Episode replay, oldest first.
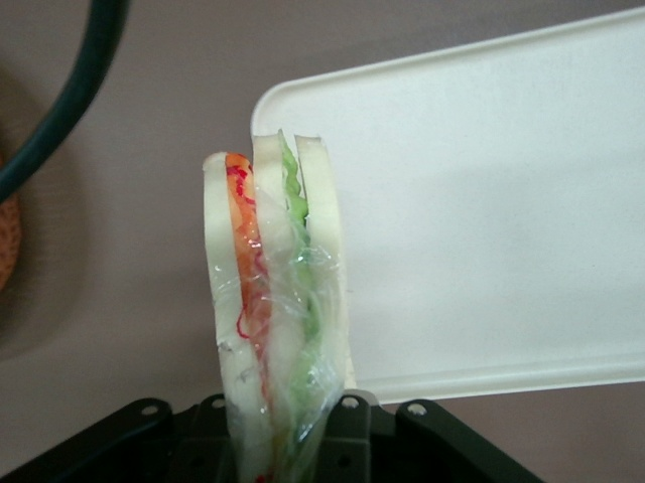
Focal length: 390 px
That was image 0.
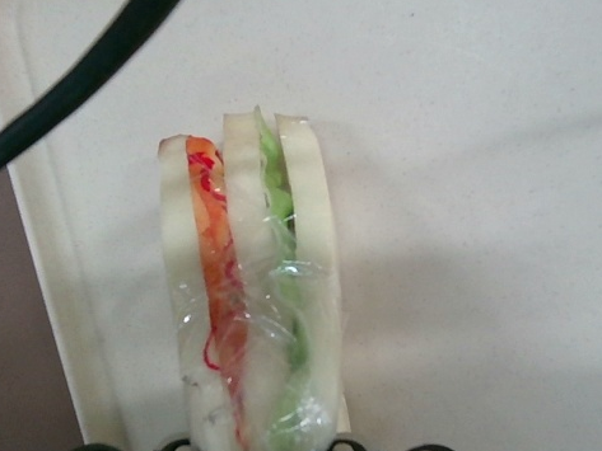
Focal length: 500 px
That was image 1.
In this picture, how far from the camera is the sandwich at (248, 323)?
12.5 cm.
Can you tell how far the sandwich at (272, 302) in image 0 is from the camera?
13.6 cm.
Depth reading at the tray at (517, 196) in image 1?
16.8 cm.
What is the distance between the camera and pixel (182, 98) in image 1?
18.7 cm.
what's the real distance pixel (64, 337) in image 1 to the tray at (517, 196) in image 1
18.4 cm.
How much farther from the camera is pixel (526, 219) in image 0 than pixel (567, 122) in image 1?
13.6 cm.
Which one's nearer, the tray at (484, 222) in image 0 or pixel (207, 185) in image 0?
Pixel (207, 185) in image 0.
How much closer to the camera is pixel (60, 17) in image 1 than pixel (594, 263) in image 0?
10.6 cm.
